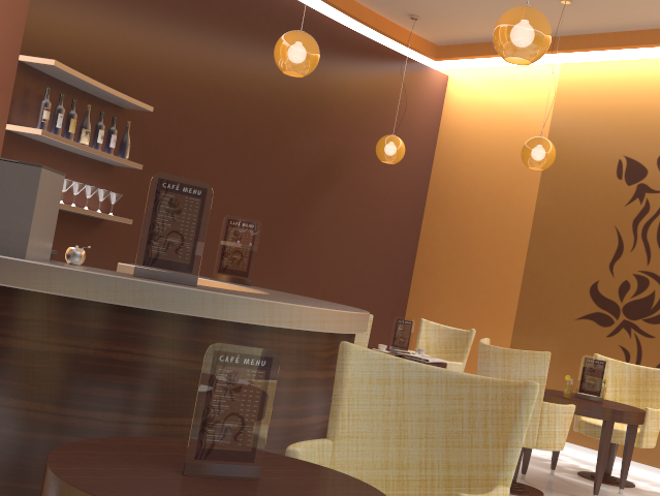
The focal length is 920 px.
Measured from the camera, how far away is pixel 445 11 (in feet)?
29.4

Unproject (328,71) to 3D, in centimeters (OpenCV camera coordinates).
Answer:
(-1, -176, 928)

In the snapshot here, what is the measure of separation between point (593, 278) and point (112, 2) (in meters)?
5.03

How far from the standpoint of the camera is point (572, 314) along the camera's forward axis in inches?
350

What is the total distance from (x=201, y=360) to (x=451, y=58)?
285 inches

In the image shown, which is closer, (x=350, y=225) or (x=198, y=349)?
(x=198, y=349)

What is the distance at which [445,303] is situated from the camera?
10080mm

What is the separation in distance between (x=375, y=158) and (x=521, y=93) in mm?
1707

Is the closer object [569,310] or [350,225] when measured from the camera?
[569,310]

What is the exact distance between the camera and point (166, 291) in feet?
11.0

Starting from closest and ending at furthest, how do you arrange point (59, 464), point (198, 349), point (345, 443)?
point (59, 464) → point (345, 443) → point (198, 349)

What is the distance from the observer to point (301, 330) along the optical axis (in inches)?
151

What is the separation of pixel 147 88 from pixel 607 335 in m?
4.74

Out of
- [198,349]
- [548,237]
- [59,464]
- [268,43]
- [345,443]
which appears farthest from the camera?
[548,237]

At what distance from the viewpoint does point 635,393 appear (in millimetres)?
7764

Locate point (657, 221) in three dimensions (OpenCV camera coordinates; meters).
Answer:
(3.04, -0.25, 8.39)

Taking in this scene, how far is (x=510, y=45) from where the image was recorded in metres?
4.60

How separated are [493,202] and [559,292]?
4.40 ft

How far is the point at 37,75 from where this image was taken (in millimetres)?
6167

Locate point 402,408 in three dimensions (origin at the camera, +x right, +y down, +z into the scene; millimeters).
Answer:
(257, 571, 3231)

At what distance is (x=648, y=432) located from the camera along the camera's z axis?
721 centimetres

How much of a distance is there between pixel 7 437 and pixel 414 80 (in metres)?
7.70

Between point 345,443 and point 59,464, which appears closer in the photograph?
point 59,464
